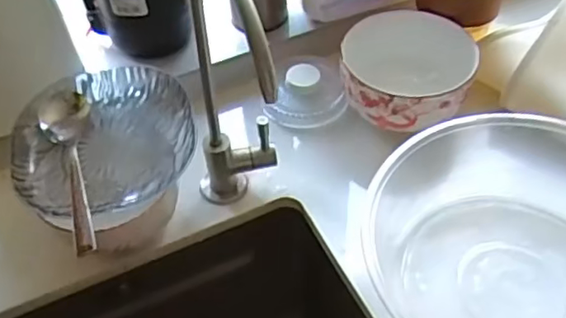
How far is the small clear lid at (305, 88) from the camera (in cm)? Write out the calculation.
Opposite edges: (263, 106), (347, 106)
Actual size ≈ 8.5 cm
Size in the image = 347 - 263 = 84 px
Focal length ≈ 600 px
Depth = focal length * actual size / size in the image = 600 * 8.5 / 84 = 60.7 cm
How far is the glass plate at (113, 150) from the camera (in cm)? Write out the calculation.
Opposite edges: (11, 141), (196, 141)
Actual size ≈ 15.1 cm
Size in the image = 196 - 11 = 185 px
Depth = focal length * actual size / size in the image = 600 * 15.1 / 185 = 49.0 cm
